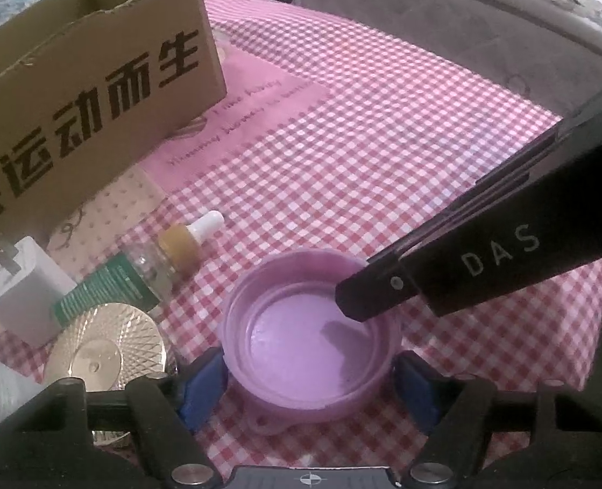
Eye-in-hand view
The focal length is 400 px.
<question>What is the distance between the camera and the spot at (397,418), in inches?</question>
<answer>That's 5.5 in.</answer>
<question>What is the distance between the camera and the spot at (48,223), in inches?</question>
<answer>That's 8.6 in.</answer>
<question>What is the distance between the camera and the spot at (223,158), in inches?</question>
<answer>That's 9.4 in.</answer>
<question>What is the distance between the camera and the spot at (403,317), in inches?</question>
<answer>That's 6.5 in.</answer>
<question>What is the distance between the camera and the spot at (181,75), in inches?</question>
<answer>That's 9.5 in.</answer>
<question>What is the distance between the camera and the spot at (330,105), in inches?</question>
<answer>That's 10.1 in.</answer>
